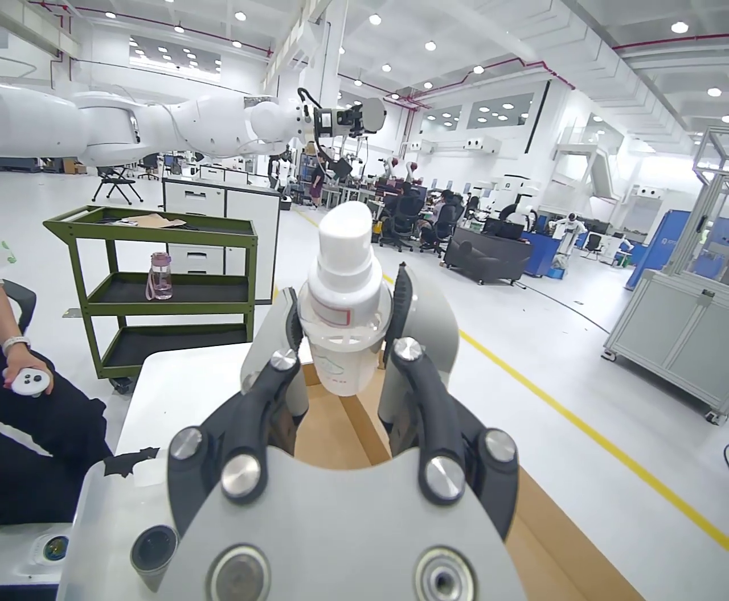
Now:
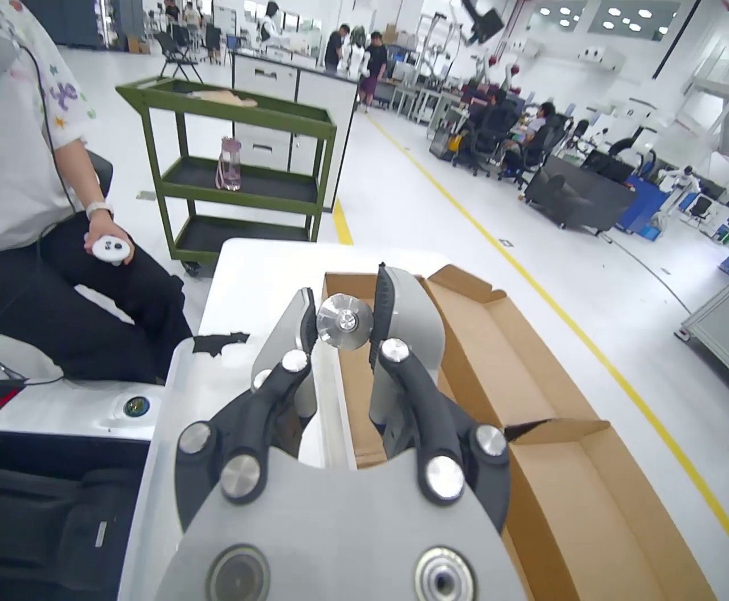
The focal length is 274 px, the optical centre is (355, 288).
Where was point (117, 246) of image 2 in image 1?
[37, 378]
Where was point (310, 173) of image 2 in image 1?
[242, 274]
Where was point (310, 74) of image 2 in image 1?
[236, 192]
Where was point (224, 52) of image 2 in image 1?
[161, 168]
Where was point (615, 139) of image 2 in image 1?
[502, 206]
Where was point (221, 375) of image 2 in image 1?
[136, 494]
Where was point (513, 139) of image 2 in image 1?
[424, 218]
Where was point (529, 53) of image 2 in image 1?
[426, 150]
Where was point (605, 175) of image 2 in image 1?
[502, 235]
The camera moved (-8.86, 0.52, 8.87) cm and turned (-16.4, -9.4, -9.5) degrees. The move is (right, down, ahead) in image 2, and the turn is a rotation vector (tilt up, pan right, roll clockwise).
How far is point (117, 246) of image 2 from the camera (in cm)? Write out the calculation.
Match in image 1: (37, 378)
Lens distortion: too large to triangulate
Depth ~ 57.5 cm
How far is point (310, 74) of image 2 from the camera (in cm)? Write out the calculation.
Match in image 1: (236, 192)
Lens distortion: too large to triangulate
Depth ~ 145.2 cm
